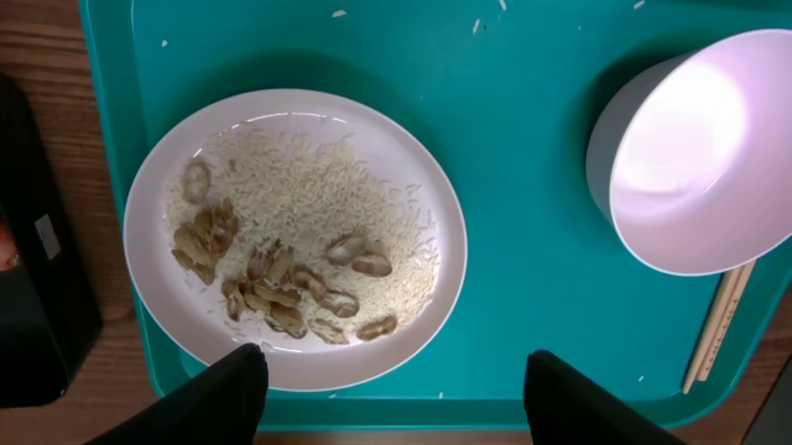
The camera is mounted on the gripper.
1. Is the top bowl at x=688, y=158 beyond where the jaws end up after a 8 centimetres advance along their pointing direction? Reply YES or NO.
YES
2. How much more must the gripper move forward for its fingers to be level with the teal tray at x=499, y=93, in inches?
6.1 inches
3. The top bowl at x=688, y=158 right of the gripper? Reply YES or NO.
YES
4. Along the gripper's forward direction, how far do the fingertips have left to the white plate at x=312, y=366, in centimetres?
12.4 centimetres
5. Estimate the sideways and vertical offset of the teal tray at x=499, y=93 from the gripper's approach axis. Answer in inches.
right by 2.2 inches, up by 1.6 inches
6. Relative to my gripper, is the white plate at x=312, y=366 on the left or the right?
left
